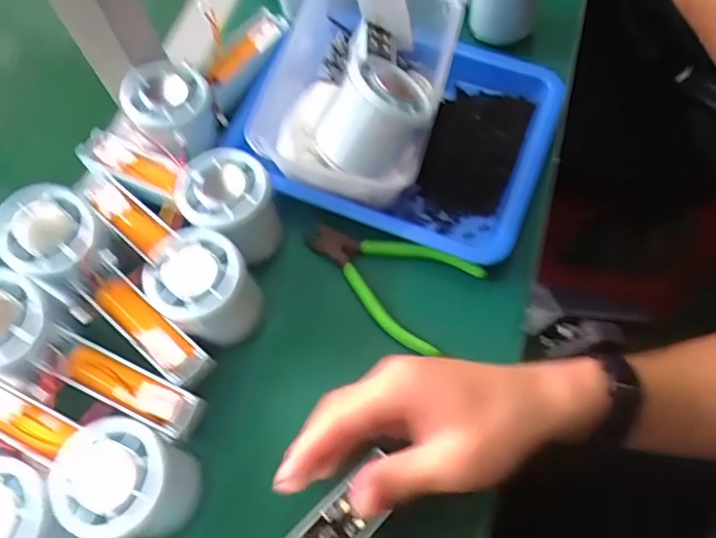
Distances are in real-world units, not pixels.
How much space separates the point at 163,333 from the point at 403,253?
0.166 m

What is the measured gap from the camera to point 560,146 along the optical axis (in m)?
0.419

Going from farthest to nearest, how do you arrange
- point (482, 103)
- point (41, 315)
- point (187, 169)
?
point (482, 103), point (187, 169), point (41, 315)

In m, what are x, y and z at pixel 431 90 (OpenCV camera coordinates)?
(0.059, -0.144, 0.446)

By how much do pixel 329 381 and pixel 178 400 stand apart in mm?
107

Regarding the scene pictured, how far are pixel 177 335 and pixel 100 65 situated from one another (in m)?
0.206

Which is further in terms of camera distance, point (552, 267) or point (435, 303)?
point (552, 267)

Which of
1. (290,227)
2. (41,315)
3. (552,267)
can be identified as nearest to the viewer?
(41,315)

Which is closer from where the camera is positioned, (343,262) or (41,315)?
(41,315)

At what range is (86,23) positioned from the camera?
35.7 cm

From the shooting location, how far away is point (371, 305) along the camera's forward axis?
0.370 metres

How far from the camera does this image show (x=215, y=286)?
1.057 feet

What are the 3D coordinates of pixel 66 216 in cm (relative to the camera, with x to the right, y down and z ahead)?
(-18.2, -3.3, 34.5)

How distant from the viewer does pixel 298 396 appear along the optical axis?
0.386 m

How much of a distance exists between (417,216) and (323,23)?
6.86 inches

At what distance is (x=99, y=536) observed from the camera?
10.72 inches

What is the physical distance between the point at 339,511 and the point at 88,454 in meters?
0.132

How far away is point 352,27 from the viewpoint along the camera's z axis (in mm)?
442

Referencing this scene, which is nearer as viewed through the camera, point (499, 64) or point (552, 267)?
point (499, 64)

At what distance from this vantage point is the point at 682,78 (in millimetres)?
574

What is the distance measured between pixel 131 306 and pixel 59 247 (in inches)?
2.15

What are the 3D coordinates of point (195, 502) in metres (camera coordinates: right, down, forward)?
(-0.097, 0.139, 0.329)

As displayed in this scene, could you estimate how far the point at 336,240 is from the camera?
38.8cm
